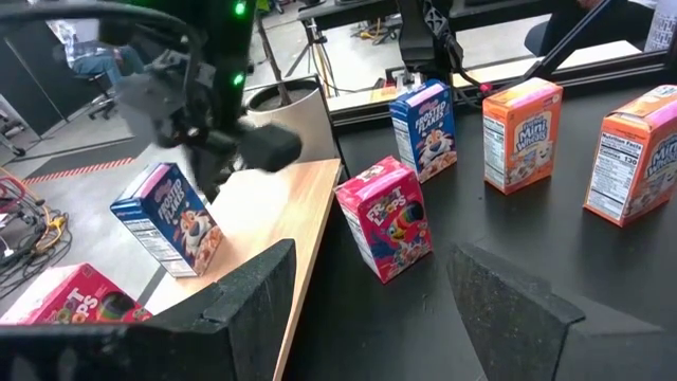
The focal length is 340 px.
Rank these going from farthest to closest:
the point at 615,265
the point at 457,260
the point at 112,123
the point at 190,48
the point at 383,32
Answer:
the point at 112,123 → the point at 383,32 → the point at 615,265 → the point at 190,48 → the point at 457,260

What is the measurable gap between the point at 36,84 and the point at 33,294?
5.595 m

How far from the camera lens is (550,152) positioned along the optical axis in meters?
0.420

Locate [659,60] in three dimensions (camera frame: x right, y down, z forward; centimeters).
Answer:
(51.3, -21.4, 54.8)

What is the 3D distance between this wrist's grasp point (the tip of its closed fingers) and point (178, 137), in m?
0.224

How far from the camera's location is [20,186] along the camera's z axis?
9.520ft

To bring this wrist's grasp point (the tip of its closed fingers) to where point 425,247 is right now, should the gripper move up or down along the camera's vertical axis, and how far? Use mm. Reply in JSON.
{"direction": "down", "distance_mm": 42}

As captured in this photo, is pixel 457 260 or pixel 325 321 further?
pixel 325 321

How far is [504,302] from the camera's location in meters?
0.075

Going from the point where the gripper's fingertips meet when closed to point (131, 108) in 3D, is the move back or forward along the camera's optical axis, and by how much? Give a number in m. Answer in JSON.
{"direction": "forward", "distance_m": 0.154}

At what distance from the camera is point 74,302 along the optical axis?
27.3 cm

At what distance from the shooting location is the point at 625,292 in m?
0.307

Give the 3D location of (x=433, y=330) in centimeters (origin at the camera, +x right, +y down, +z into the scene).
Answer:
(8.9, 13.3, 33.1)

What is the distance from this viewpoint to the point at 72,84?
15.302 ft

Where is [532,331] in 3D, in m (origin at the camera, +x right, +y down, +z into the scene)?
(0.037, 0.027, 0.066)

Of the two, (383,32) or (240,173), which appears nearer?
(240,173)

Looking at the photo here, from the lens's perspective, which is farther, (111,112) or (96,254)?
(111,112)

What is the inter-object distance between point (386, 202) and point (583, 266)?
206 mm

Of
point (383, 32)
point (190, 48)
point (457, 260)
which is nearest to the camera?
point (457, 260)

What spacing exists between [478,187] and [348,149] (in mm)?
249

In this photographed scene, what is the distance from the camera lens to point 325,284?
0.409 metres

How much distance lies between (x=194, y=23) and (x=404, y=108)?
0.842ft

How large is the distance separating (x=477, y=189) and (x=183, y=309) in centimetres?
45.0

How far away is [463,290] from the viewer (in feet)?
0.308

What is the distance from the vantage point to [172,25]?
9.69 inches

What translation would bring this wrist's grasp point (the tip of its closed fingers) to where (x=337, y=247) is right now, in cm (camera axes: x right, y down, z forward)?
(-1.5, 5.1, 33.9)

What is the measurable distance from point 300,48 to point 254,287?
4030 millimetres
